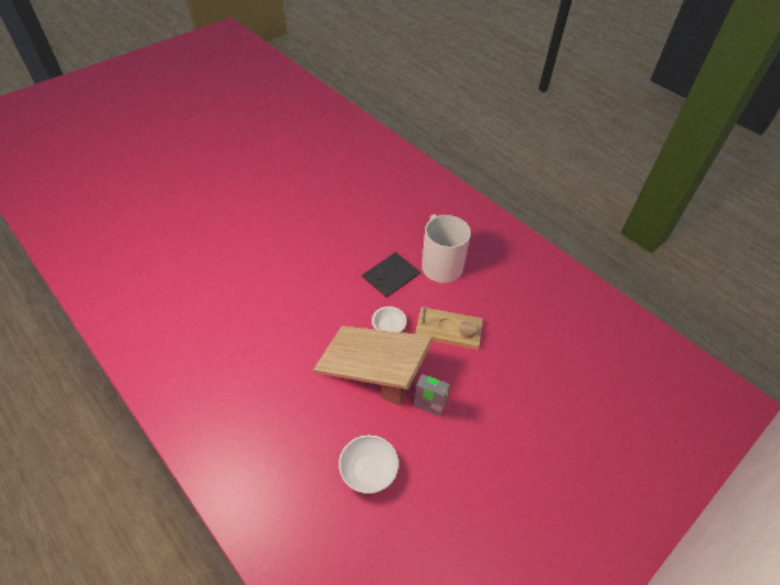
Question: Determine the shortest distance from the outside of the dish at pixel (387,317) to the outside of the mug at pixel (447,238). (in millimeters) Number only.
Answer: 122

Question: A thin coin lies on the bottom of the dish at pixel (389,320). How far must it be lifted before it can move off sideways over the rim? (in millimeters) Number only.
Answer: 18

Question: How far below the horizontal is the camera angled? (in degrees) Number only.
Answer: 51

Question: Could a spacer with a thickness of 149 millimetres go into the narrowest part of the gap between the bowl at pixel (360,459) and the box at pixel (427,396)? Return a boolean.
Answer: false

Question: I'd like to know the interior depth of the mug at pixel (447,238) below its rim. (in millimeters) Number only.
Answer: 105

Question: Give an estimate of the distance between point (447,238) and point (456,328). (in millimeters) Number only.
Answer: 221

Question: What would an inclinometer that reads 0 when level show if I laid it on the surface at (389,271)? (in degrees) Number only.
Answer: 1

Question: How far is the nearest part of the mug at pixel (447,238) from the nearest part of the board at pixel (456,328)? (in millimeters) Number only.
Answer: 85

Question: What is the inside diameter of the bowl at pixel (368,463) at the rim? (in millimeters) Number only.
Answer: 94

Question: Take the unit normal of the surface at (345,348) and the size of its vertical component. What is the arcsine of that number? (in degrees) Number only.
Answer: 65

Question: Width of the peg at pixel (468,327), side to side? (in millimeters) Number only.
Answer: 35

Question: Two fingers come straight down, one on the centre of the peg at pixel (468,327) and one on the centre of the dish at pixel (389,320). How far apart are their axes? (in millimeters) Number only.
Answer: 158

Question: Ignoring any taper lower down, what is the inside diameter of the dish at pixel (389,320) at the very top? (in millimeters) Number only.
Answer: 61

